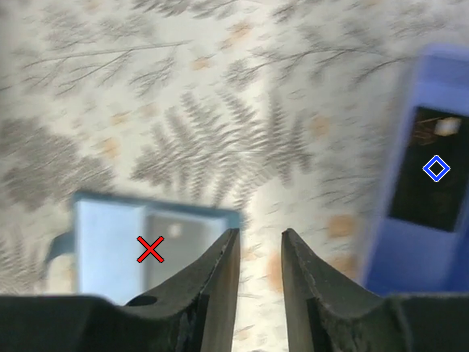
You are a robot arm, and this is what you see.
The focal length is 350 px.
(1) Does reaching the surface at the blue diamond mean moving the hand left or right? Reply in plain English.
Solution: From what I can see, right.
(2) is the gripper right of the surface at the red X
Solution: Yep
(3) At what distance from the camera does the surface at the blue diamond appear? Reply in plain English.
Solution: About 253 mm.
